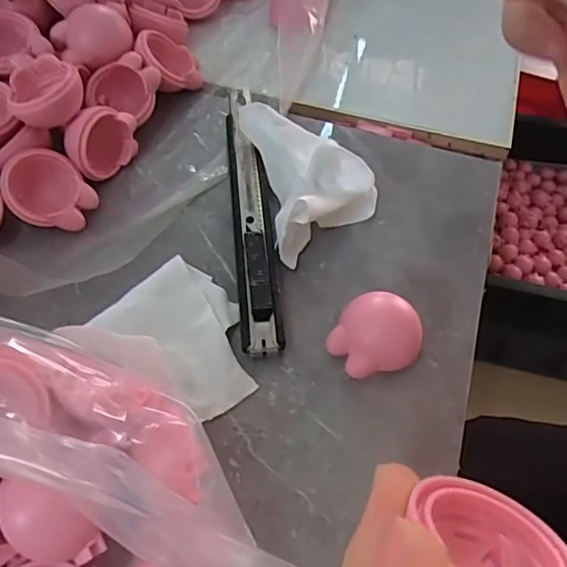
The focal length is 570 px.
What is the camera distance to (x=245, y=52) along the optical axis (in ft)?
0.95

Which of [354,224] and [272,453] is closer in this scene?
[272,453]

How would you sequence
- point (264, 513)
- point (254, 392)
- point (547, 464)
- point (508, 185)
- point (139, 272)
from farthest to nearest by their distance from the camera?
point (508, 185)
point (547, 464)
point (139, 272)
point (254, 392)
point (264, 513)

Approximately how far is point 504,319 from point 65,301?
84.0 cm

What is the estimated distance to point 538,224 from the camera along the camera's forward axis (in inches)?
40.55

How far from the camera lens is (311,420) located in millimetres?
189

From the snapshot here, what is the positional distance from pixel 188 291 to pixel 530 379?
3.206 feet

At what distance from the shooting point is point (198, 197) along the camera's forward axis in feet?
0.78

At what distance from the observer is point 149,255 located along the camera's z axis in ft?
0.73

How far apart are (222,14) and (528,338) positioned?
824 mm

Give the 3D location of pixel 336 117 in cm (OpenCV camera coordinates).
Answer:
(2.5, -7.9, 26.9)

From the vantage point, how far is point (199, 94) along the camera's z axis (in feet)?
0.89

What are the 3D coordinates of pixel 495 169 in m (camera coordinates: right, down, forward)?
(0.096, -0.052, 0.256)

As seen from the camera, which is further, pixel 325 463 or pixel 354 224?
pixel 354 224

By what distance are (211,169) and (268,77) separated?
6.8 centimetres

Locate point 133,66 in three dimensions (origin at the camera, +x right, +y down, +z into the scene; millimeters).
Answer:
(-65, -94, 246)

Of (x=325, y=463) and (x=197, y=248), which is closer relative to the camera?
(x=325, y=463)

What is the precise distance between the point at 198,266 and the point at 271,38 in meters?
0.14

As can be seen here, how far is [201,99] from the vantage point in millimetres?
270

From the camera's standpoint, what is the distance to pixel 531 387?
3.386 ft

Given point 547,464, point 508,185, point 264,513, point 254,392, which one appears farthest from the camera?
point 508,185

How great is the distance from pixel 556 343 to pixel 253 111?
2.870 ft

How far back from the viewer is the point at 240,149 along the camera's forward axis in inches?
9.61
